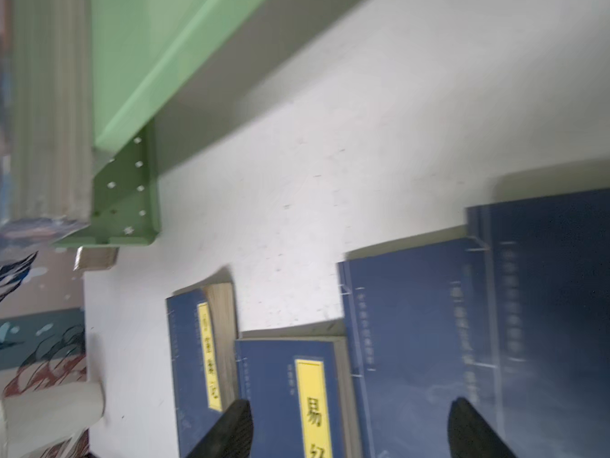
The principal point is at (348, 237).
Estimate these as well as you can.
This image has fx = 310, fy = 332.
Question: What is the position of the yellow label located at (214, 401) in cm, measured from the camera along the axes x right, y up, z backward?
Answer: (-12.4, -13.9, -27.9)

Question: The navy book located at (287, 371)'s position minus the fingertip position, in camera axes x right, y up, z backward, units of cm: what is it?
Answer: (-4.6, -4.2, -13.3)

